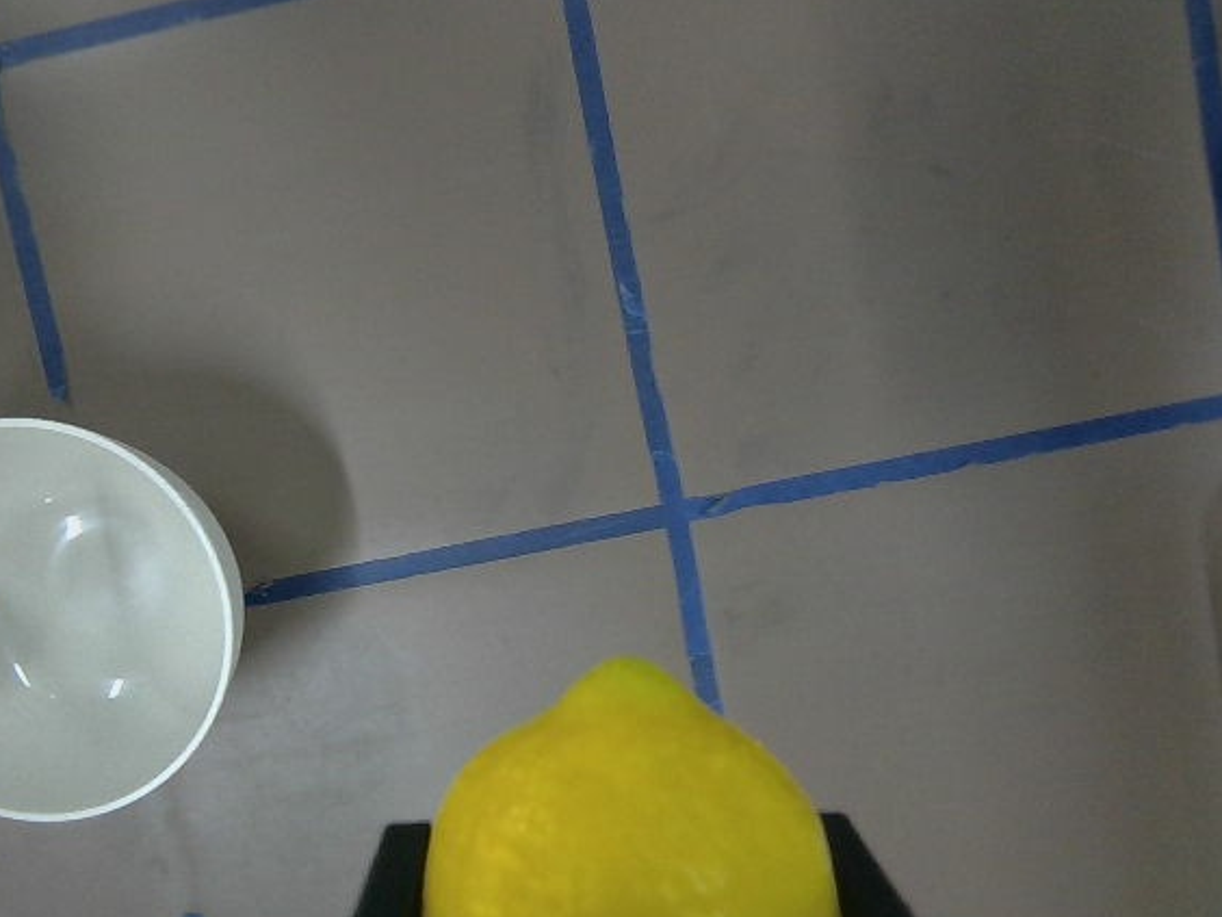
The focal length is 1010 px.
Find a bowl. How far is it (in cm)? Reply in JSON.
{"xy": [44, 595], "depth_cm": 43.2}
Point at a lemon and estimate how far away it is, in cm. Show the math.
Pixel: (631, 863)
Edges: (432, 843), (824, 843)
Size in the image = 824 - 432 = 392 px
Physical size: about 5.6 cm
Depth = focal length * physical size / size in the image = 1010 * 5.6 / 392 = 14.4 cm
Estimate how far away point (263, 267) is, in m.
0.42
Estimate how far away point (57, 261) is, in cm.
42.1
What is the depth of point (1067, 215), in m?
0.40
